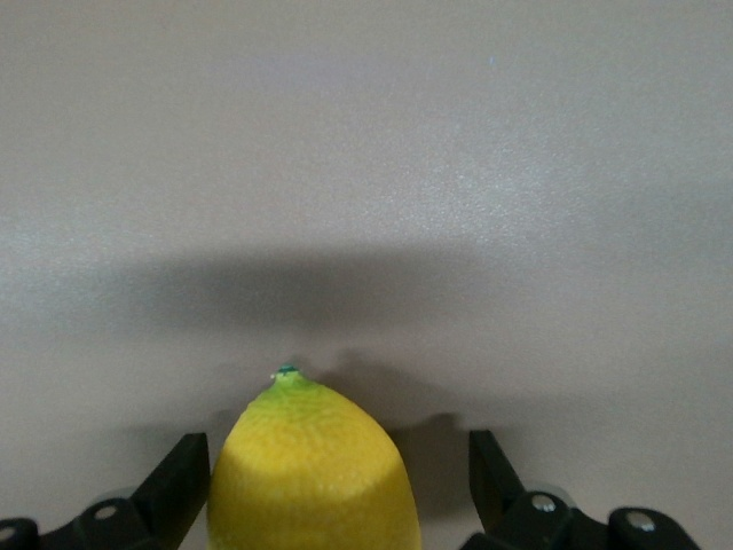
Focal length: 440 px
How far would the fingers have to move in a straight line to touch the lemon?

Around 4.8 centimeters.

